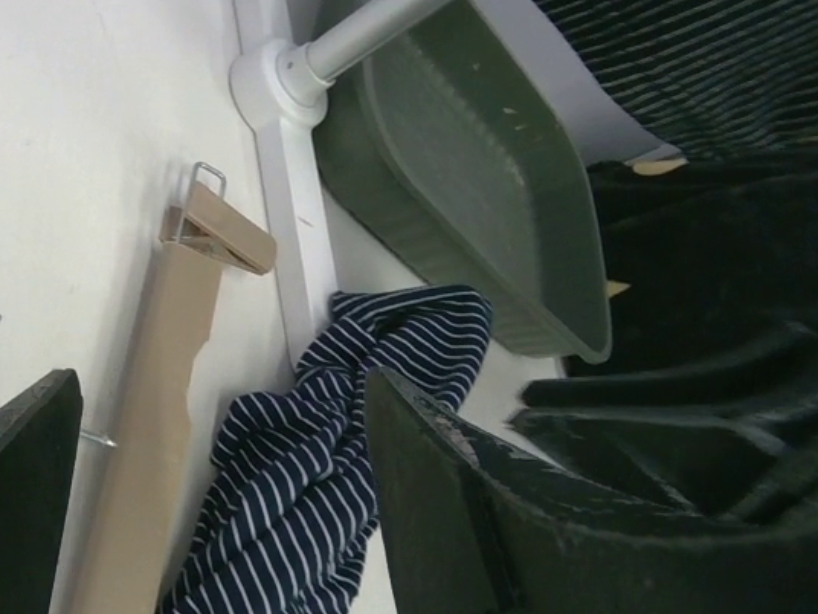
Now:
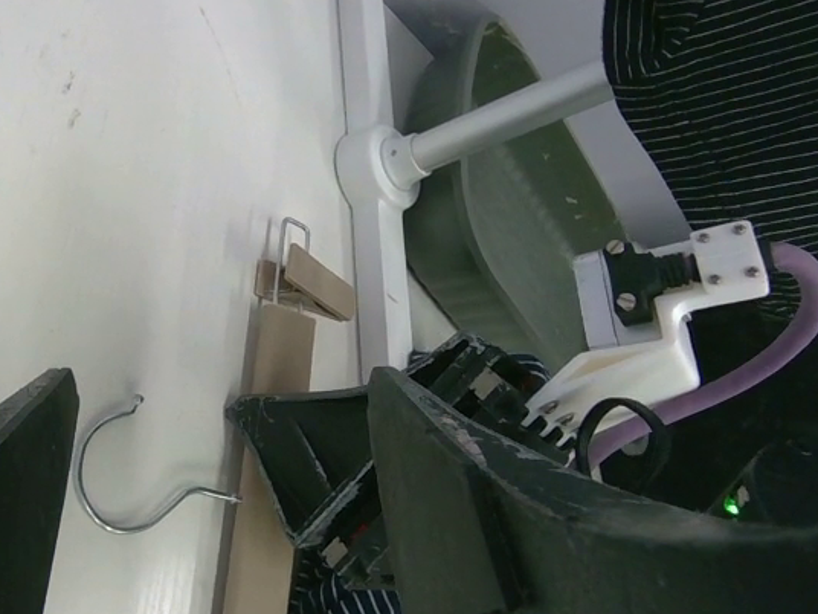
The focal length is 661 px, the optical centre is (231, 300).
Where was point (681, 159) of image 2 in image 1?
[581, 16]
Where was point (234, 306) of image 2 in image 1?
[126, 245]
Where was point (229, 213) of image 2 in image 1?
[102, 144]
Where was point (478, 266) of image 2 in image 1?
[396, 177]
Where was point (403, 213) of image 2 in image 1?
[312, 131]
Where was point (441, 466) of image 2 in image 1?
on the gripper
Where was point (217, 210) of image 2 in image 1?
[86, 142]
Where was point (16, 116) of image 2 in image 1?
out of view
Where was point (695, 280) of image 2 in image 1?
moved
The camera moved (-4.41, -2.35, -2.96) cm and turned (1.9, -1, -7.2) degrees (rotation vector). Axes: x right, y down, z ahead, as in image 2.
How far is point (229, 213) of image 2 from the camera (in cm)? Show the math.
In image 1: (102, 144)
Lens distortion: small
With the camera's turn undone = (102, 144) rotated by (-1.9, 1, 7.2) degrees = (134, 153)
Shift in x = 134 - 229 = -95 px
Pixels from centre = 134 - 231 = -97 px
Depth = (focal length * move right - pixels from centre * move ahead) / shift = (661 * (-4.41) - (-97) * (-2.96)) / (-95) = (-2915.01 - 287.12) / (-95) = -3202.13 / (-95) = 33.7 cm
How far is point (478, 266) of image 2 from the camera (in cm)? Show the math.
In image 1: (396, 177)
Lens distortion: small
With the camera's turn undone = (396, 177) rotated by (-1.9, 1, 7.2) degrees = (420, 221)
Shift in x = 420 - 478 = -58 px
Pixels from centre = 420 - 231 = 189 px
Depth = (focal length * move right - pixels from centre * move ahead) / shift = (661 * (-4.41) - 189 * (-2.96)) / (-58) = (-2915.01 - (-559.44)) / (-58) = -2355.57 / (-58) = 40.6 cm
